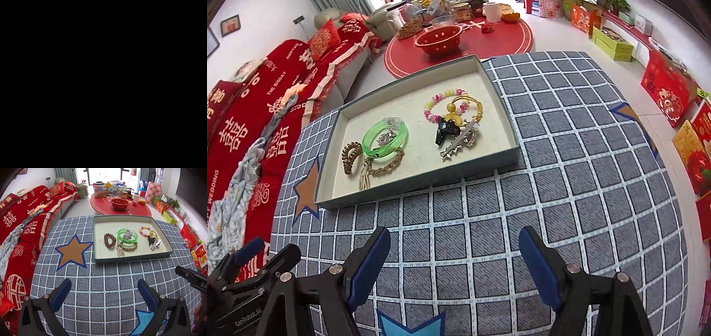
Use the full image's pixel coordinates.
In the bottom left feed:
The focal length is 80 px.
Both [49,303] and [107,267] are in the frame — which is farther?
[107,267]

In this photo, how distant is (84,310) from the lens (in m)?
0.169

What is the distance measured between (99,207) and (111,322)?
81.4cm

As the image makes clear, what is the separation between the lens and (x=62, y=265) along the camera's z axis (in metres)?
0.235

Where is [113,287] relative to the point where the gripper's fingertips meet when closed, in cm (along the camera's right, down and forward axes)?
(2.4, 4.9, 6.8)

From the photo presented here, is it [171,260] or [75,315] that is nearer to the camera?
[75,315]

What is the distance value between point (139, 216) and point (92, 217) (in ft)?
0.755

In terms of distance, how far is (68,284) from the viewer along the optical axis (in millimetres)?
94

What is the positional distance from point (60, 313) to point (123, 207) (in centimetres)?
77.4

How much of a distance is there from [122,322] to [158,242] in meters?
0.295

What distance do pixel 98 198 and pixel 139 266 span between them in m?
1.001

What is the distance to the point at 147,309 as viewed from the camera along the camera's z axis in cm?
16.0

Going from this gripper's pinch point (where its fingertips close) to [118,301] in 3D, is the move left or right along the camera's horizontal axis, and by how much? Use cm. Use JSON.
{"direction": "right", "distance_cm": 3.6}

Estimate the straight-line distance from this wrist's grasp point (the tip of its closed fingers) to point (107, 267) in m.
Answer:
0.100

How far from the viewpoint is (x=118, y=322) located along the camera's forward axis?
0.488ft

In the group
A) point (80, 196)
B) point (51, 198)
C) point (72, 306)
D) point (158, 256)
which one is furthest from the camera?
point (80, 196)

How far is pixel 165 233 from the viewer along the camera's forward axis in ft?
1.008

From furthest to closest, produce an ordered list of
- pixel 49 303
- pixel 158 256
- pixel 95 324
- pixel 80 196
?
pixel 80 196, pixel 158 256, pixel 95 324, pixel 49 303

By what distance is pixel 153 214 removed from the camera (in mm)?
1420

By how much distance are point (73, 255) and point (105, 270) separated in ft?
0.390

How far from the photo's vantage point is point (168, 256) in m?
0.242

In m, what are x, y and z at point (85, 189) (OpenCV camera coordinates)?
(-0.525, -1.849, 1.587)

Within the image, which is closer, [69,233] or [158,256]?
[158,256]

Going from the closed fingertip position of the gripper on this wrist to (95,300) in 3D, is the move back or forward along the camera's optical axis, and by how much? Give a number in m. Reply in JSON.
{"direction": "forward", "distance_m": 0.052}

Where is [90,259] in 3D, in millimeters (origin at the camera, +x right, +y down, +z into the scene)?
(-43, 9, 245)

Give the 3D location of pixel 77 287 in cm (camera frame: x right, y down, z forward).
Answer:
(-7.4, 8.7, 20.1)

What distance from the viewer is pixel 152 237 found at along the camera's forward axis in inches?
10.57
